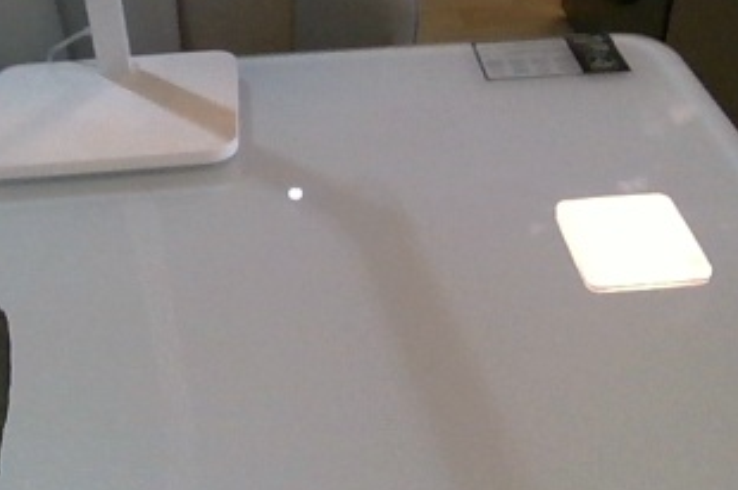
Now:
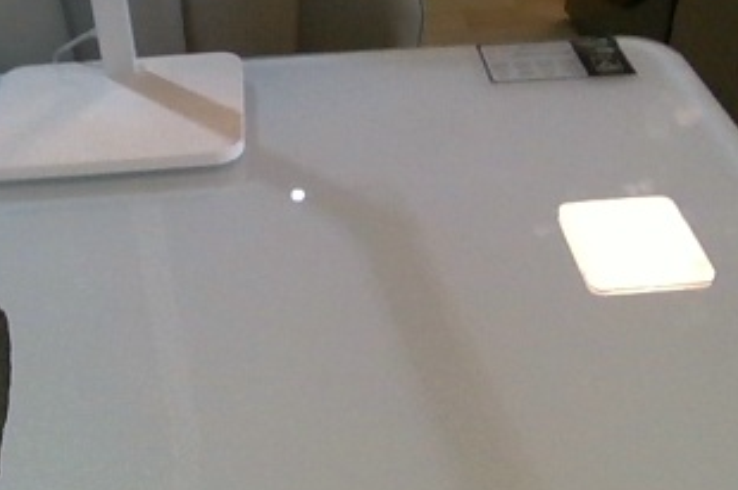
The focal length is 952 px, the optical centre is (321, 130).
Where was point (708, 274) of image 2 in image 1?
[705, 272]
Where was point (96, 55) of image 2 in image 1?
[90, 54]
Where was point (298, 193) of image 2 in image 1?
[295, 192]
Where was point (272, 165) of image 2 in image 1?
[268, 163]
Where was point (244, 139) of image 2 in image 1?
[238, 137]
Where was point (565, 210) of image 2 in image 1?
[562, 208]
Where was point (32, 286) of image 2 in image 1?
[27, 286]
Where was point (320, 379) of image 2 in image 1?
[314, 377]
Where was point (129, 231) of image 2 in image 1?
[124, 230]
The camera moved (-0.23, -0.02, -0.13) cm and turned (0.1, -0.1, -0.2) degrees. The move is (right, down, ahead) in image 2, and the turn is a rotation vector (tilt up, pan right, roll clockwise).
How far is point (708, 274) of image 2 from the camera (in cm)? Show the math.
In image 1: (705, 272)
Lens distortion: small
Without the rotation = (705, 272) rotated by (-0.1, 0.1, 0.2) degrees = (707, 275)
Shift in x = 707 - 708 = -1 px, too small to triangulate
Depth ~ 64.1 cm
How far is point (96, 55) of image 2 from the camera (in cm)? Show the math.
In image 1: (90, 54)
Lens distortion: small
Without the rotation = (90, 54) rotated by (-0.1, 0.1, 0.2) degrees = (92, 55)
Shift in x = 92 - 96 = -4 px, too small to triangulate
Depth ~ 93.1 cm
